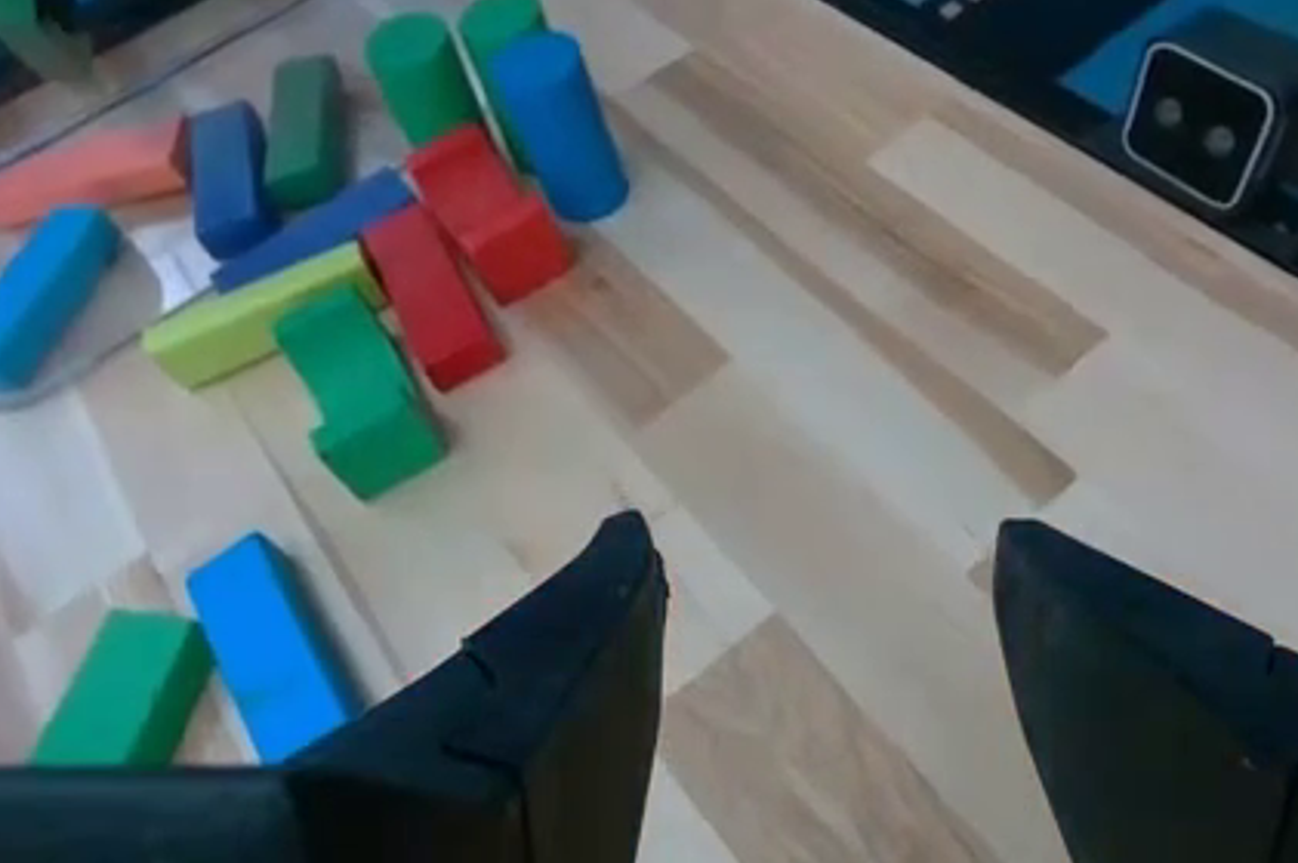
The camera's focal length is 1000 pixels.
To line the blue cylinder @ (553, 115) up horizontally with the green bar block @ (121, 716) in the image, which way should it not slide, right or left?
right
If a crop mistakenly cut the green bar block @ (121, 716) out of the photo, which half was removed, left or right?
left
